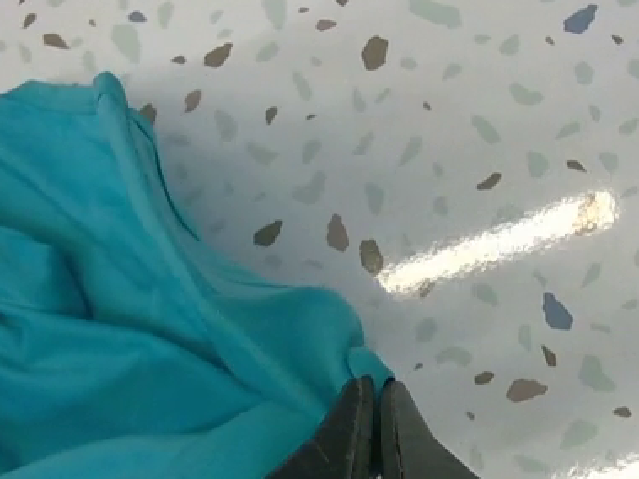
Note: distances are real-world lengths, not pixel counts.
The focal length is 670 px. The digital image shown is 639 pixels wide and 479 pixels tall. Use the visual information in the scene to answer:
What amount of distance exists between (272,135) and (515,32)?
14.3 centimetres

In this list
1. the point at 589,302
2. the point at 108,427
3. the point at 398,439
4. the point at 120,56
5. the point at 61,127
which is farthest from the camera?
the point at 120,56

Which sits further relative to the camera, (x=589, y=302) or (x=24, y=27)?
(x=24, y=27)

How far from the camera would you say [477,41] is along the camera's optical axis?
1.192 feet

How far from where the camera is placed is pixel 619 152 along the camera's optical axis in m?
0.338

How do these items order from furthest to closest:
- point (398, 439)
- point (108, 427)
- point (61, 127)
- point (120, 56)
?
point (120, 56) → point (61, 127) → point (108, 427) → point (398, 439)

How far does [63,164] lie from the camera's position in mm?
389

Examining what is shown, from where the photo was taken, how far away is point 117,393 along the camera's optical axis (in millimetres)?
359

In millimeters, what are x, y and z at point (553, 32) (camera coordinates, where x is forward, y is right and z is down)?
(354, 124, -109)

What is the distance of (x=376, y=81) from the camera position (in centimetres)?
37.5

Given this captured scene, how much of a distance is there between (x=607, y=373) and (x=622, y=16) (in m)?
0.187

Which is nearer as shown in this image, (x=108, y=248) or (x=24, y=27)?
(x=108, y=248)

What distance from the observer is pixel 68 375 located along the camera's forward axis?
1.198ft

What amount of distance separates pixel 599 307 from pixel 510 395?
0.215 feet

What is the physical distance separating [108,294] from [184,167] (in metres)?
0.084

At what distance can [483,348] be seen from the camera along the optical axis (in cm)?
34.4

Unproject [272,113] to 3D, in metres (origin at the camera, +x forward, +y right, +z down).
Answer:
(0.388, -0.026, -0.070)

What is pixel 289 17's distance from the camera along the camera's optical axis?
391mm

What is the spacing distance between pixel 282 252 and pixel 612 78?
199mm

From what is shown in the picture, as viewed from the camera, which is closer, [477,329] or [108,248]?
[477,329]

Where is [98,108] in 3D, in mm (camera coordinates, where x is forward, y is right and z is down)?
(374, -117, -68)

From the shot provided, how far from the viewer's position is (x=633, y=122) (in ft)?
1.110

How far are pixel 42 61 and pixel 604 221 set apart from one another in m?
0.340
